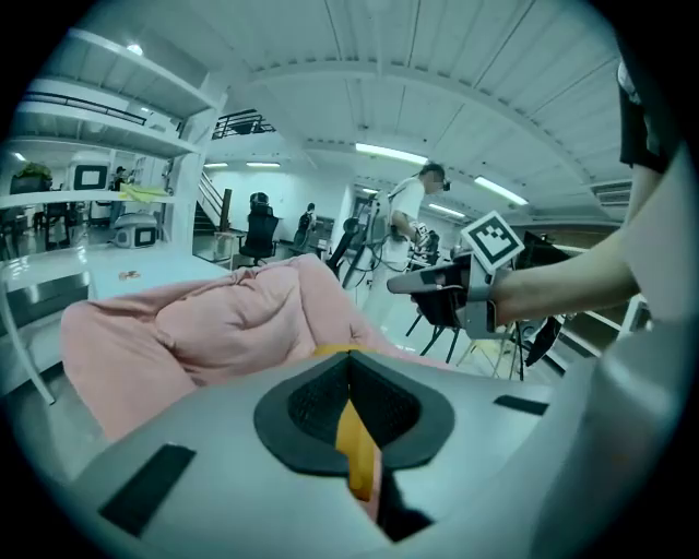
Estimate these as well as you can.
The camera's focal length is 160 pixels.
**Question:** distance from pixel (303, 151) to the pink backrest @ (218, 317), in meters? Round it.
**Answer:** Approximately 4.07 meters

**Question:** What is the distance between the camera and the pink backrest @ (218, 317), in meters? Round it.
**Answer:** Approximately 0.21 meters

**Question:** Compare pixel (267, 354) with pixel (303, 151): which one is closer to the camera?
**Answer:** Pixel (267, 354)

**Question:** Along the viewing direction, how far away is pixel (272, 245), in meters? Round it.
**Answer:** Approximately 2.61 meters

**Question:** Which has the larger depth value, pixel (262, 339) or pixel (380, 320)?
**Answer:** Pixel (380, 320)

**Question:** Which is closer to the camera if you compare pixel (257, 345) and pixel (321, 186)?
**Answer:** Pixel (257, 345)

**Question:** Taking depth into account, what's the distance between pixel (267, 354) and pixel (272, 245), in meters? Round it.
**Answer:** Approximately 2.64 meters

